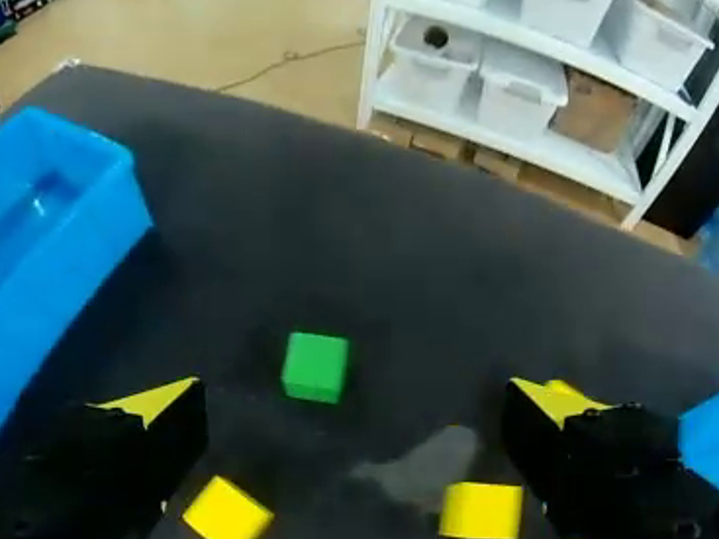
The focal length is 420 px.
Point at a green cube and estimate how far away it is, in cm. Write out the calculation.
Pixel: (314, 363)
Opposite edges: (285, 363), (345, 372)
Apparent span = √((345 − 285)² + (372 − 363)²) = 61 px
Physical span ≈ 3.1 cm
Distance = focal length × physical span / apparent span = 420 × 3.1 / 61 = 21.3 cm
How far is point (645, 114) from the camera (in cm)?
140.4
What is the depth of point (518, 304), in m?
0.28
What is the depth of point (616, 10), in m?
1.02
